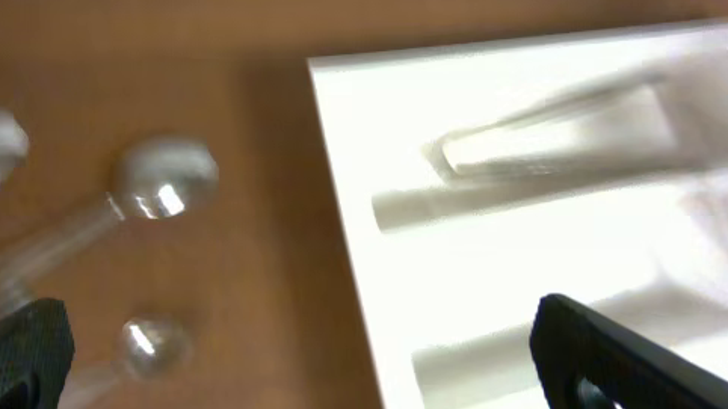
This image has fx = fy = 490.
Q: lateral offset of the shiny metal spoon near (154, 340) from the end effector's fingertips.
0.089 m to the left

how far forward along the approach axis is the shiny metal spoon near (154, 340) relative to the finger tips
approximately 0.139 m

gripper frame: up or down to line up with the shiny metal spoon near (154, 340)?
down

